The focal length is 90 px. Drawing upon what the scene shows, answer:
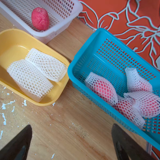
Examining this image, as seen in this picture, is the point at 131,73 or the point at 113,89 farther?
the point at 131,73

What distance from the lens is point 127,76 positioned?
0.398m

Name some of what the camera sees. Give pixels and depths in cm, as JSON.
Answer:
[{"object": "netted apples", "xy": [101, 89], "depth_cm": 29.2}]

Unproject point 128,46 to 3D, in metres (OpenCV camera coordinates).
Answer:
(0.262, -0.171, 0.511)

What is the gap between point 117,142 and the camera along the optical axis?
9.0 centimetres

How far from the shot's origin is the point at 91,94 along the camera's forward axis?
24.0cm

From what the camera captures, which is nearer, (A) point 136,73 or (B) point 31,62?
(B) point 31,62

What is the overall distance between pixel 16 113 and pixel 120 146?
27.6cm

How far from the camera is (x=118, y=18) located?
44.4 centimetres

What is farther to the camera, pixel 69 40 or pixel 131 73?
pixel 69 40

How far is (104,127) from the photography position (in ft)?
1.098

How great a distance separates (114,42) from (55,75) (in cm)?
27.1

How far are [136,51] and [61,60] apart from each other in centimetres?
43.0

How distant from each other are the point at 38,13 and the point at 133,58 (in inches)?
16.03

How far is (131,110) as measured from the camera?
0.985ft

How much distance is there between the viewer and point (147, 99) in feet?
1.009

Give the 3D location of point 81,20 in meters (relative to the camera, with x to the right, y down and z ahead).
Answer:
(0.005, -0.328, 0.530)

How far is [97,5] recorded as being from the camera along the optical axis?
1.473ft
